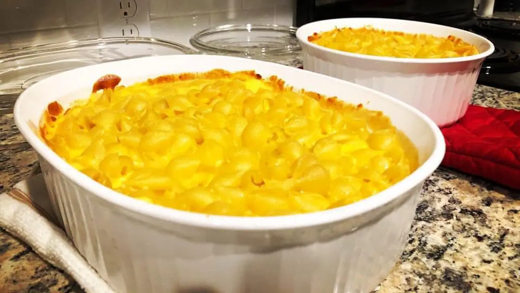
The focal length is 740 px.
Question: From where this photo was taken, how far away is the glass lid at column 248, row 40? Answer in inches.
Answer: roughly 37.5 in

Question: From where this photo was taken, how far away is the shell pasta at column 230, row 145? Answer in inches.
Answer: roughly 20.9 in

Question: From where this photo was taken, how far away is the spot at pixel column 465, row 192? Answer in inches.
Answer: roughly 23.9 in

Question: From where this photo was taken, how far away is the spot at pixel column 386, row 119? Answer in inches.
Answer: roughly 22.0 in

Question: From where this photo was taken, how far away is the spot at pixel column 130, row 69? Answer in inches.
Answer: roughly 25.3 in

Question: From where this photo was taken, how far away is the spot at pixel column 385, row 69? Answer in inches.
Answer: roughly 25.6 in

